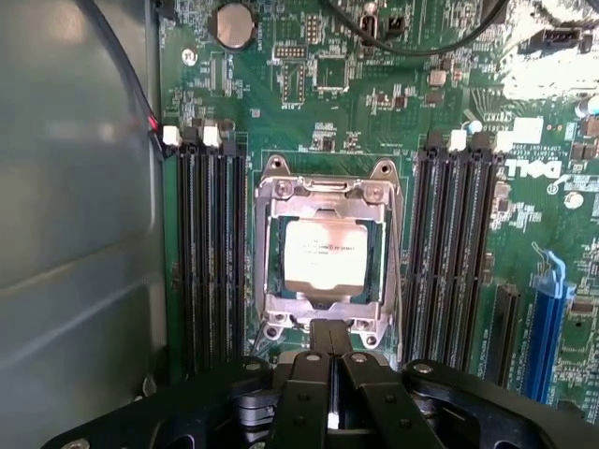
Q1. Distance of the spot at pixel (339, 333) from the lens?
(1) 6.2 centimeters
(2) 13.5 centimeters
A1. 2

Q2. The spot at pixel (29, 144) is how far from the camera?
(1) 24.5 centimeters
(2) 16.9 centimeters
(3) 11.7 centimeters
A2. 3

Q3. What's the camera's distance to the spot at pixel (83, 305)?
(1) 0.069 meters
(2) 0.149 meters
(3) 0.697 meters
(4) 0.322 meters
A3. 2

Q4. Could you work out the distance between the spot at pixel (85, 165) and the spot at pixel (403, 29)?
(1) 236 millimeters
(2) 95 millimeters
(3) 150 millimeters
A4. 3

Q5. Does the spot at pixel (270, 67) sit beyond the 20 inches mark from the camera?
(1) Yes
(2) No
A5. 2

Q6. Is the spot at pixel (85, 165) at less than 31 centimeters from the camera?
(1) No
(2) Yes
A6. 2

